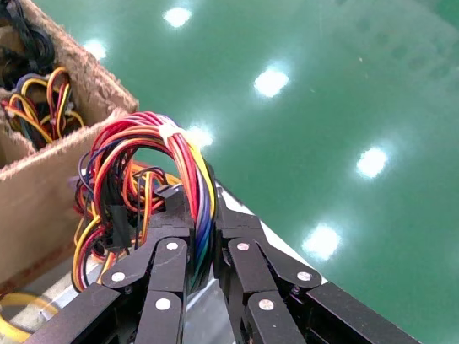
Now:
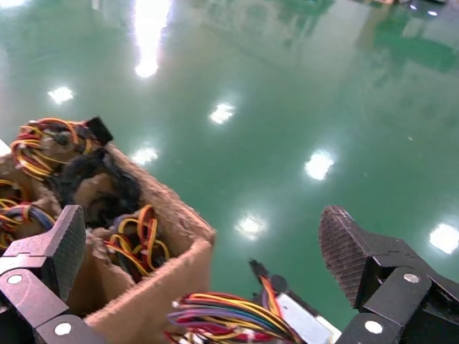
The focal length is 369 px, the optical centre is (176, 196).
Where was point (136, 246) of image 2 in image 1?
[45, 116]
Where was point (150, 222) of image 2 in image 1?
[62, 87]
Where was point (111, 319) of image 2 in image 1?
[2, 186]
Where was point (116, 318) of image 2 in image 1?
[8, 186]
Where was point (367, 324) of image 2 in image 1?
on the gripper
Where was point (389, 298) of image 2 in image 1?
on the gripper
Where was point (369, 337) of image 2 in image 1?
on the gripper
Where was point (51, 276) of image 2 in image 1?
on the gripper
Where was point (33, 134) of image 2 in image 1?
out of view
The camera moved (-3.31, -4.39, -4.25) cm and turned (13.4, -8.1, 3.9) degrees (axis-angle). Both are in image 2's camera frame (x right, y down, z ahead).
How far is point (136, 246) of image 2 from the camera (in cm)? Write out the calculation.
Same point in image 1: (45, 116)
Lens distortion: small
Without the rotation = (45, 116) rotated by (-13.4, 8.1, -3.9) degrees = (101, 212)
Shift in x = 101 - 136 = -35 px
Pixels from centre = 101 - 176 = -75 px
Depth = (focal length * move right - pixels from centre * move ahead) / shift = (369 * (-3.31) - (-75) * (-4.25)) / (-35) = (-1221.39 - 318.75) / (-35) = -1540.14 / (-35) = 44.0 cm
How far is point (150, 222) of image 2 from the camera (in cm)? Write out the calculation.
Same point in image 1: (62, 87)
Lens distortion: small
Without the rotation = (62, 87) rotated by (-13.4, 8.1, -3.9) degrees = (117, 184)
Shift in y = 184 - 222 = -38 px
Pixels from centre = 184 - 196 = -12 px
Depth = (focal length * move down - pixels from centre * move ahead) / shift = (369 * (-4.39) - (-12) * (-4.25)) / (-38) = (-1619.91 - 51) / (-38) = -1670.91 / (-38) = 44.0 cm
